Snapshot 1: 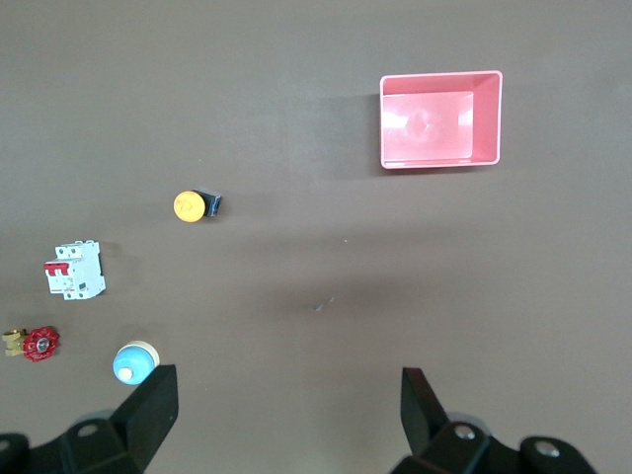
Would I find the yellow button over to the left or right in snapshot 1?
Left.
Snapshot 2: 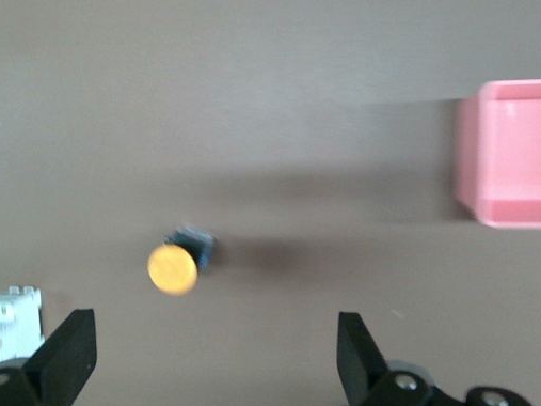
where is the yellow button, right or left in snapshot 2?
Left.
